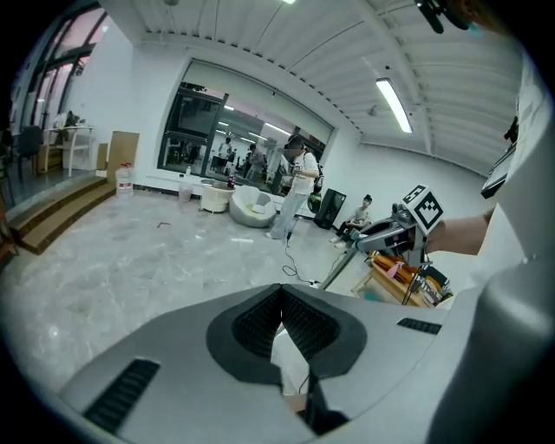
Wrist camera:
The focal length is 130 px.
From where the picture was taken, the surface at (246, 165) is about 2.68 m away.
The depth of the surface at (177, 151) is 1.93 m.
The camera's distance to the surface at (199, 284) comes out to 0.87 m.
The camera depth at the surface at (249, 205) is 2.18 m.
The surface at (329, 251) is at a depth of 2.24 m.
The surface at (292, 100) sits 2.21 m from the camera.
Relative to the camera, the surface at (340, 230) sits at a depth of 2.78 m.
